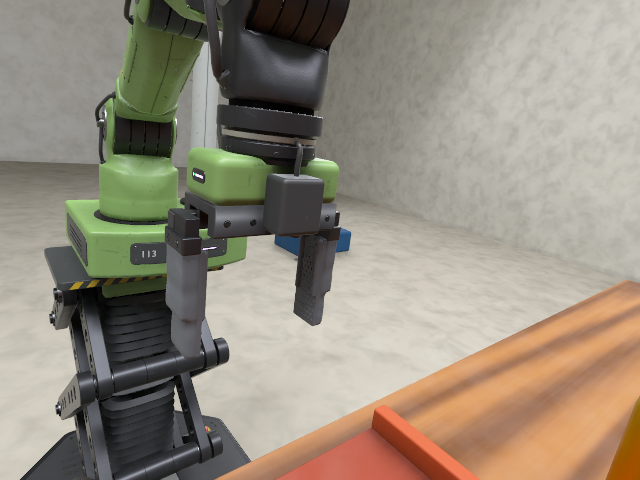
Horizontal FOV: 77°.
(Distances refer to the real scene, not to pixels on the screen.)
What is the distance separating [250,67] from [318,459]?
0.25 m

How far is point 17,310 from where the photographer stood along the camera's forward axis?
6.829 ft

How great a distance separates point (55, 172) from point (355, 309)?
5.49 meters

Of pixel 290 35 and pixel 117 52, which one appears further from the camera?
pixel 117 52

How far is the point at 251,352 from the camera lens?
1.97 metres

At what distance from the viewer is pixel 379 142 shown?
643.8 cm

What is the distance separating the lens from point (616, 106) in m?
4.00

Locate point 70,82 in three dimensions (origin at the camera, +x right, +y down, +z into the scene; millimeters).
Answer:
(-4103, -2590, 6581)

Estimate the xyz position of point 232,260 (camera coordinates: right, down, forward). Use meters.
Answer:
(-0.170, 0.040, 0.779)

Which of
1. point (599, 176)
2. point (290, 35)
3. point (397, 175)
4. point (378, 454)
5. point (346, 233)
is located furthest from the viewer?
point (397, 175)

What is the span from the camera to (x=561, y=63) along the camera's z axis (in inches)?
171.06

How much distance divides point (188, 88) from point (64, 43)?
6.778ft

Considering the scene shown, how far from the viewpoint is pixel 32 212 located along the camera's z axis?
149.84 inches

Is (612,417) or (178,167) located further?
(178,167)

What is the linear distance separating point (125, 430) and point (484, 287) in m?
3.03

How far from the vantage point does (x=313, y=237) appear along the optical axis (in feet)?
1.04

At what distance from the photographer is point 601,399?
0.40 m

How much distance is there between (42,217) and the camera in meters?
3.69

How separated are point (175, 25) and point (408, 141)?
589.7 centimetres

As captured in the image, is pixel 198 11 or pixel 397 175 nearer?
pixel 198 11

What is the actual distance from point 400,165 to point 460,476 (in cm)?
614.7

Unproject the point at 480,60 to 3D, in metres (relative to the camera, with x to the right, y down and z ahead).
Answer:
(2.021, -2.261, 5.040)

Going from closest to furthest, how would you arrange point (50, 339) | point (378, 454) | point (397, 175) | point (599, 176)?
point (378, 454) → point (50, 339) → point (599, 176) → point (397, 175)
